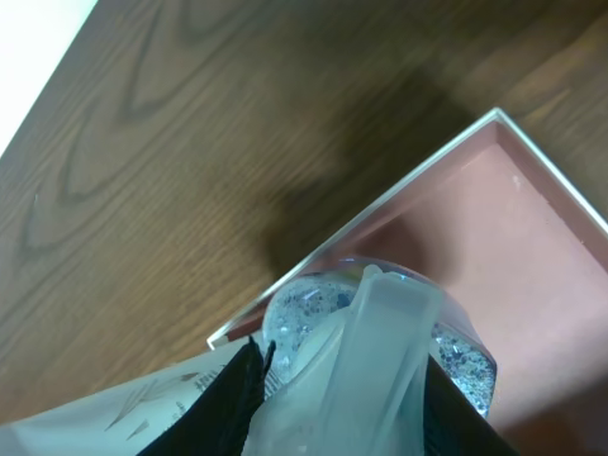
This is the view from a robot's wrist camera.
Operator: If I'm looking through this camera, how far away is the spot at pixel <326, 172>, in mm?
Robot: Around 297 mm.
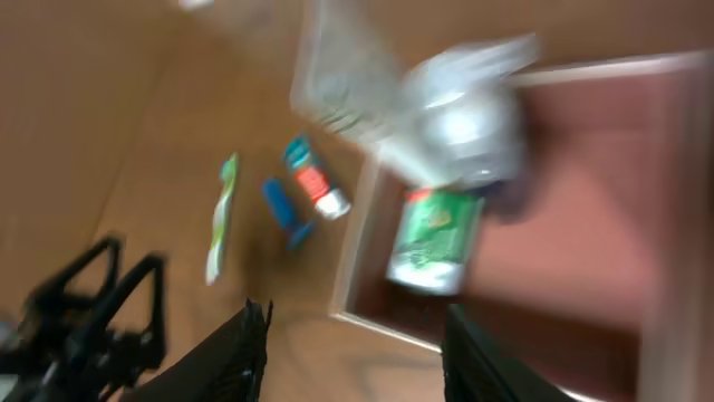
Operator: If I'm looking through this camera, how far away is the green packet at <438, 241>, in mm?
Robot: Around 306 mm.
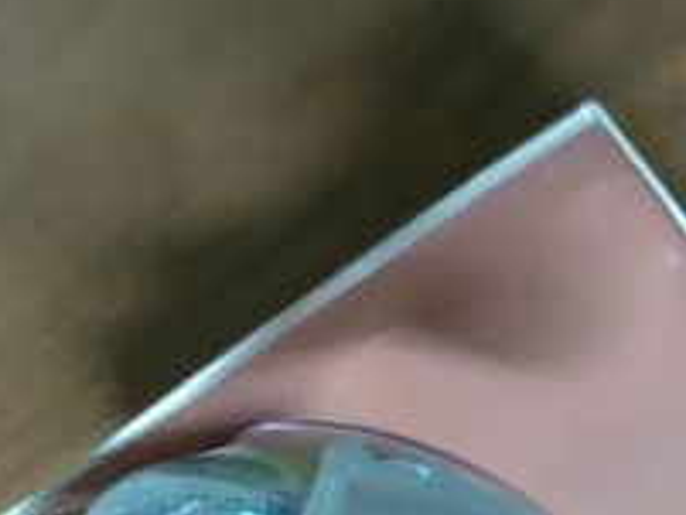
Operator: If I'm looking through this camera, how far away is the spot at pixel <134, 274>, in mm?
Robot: Around 379 mm.
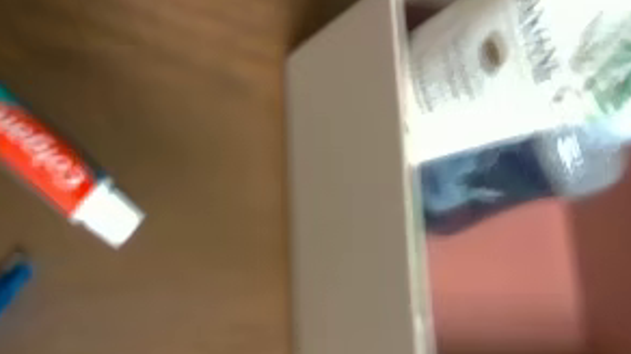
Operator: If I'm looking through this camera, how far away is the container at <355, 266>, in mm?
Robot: Around 289 mm.
